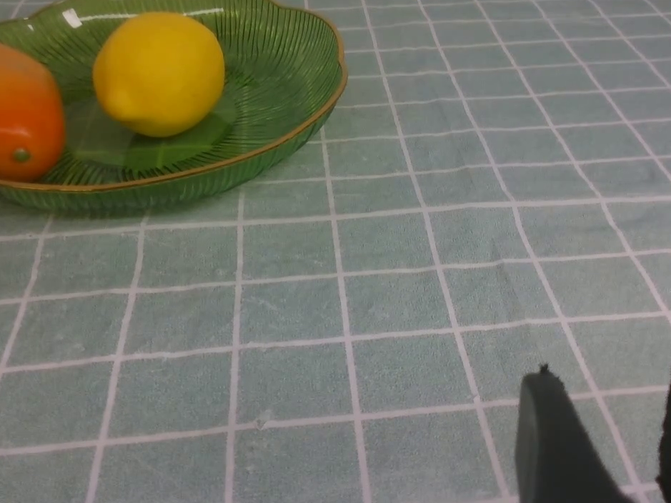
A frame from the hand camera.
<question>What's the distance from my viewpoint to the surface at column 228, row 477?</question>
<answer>Somewhere near 23.4 centimetres.</answer>
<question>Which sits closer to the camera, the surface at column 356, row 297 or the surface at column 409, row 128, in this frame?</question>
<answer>The surface at column 356, row 297 is in front.</answer>
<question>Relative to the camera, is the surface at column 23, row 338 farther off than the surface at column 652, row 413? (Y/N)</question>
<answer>Y</answer>
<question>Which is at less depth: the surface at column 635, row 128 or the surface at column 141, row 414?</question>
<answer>That's the surface at column 141, row 414.</answer>
